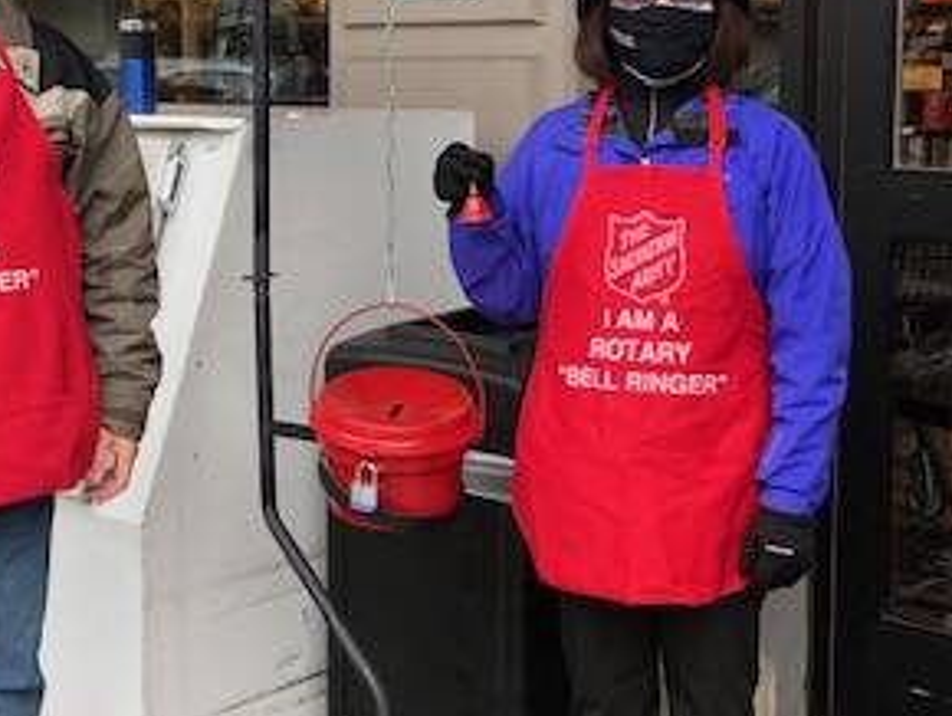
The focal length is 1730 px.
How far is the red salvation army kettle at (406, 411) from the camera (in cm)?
268.6
